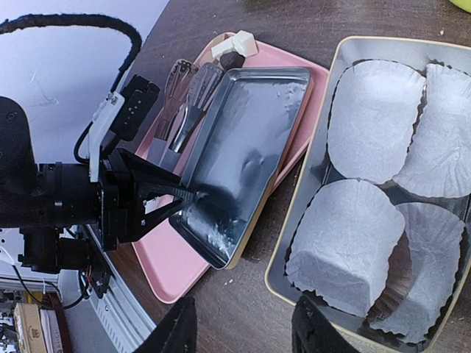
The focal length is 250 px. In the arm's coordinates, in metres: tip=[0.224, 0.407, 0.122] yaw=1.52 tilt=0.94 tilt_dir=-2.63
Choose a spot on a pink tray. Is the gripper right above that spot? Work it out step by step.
Pink tray: pixel (172, 266)
Where the gripper would land: (322, 283)
Gap right in the picture ~ -0.180 m
Gap up in the picture ~ 0.012 m
Picture right, in the arm's axes = (cos(yaw), sin(yaw)) = (cos(1.52), sin(1.52)) = (0.051, 0.999)
Picture up, in the arm's axes = (-sin(yaw), cos(yaw)) = (-0.999, 0.051)
Move = gap right * picture right + gap up * picture up = -0.180 * (0.051, 0.999) + 0.012 * (-0.999, 0.051) = (-0.021, -0.179) m
New position = tip + move = (0.224, 0.407) + (-0.021, -0.179) = (0.203, 0.228) m
Distance to move = sqrt((-0.021)**2 + (-0.179)**2) = 0.180 m
Lined up (within 0.02 m)? 0.180 >= 0.02, so no
